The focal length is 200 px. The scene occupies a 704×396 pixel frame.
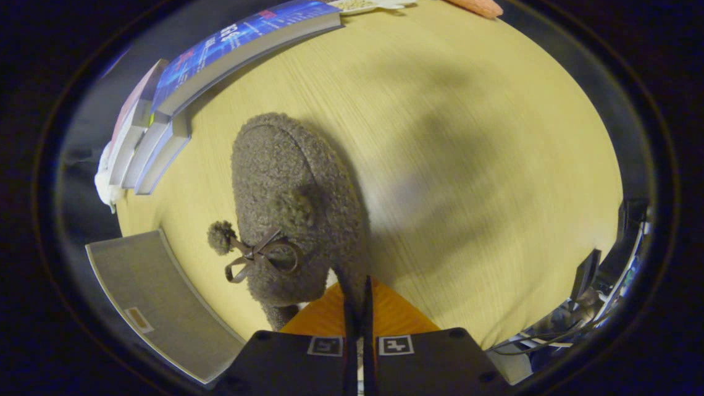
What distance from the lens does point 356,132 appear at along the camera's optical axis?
0.530ft

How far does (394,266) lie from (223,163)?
20.7cm

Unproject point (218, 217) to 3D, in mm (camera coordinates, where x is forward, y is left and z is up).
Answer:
(185, 146, -23)

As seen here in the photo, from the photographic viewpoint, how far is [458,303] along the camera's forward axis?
0.145 metres

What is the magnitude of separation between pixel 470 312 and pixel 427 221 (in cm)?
12.2

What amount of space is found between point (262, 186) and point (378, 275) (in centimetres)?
11.9

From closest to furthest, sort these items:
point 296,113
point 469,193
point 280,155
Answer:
1. point 280,155
2. point 469,193
3. point 296,113

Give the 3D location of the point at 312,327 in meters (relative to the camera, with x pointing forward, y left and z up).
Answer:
(0.077, 0.020, -0.071)

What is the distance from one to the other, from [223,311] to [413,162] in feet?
1.000

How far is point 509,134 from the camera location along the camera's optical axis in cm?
13.8

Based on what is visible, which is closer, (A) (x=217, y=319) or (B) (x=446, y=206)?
(B) (x=446, y=206)

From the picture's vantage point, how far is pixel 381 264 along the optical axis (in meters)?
0.156

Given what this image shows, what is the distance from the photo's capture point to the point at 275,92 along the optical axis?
17.7cm

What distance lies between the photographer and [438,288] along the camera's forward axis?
0.486 feet

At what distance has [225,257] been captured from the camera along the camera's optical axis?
183mm

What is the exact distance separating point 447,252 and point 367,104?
0.160m

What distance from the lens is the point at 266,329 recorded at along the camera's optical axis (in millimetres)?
177

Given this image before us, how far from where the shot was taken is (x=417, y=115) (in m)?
0.153

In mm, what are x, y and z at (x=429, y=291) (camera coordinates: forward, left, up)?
(149, -67, -93)

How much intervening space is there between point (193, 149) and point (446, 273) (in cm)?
32.6

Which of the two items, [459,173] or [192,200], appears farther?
[192,200]

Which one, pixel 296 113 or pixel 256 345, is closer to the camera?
pixel 256 345

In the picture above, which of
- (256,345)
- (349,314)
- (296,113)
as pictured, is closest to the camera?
(256,345)
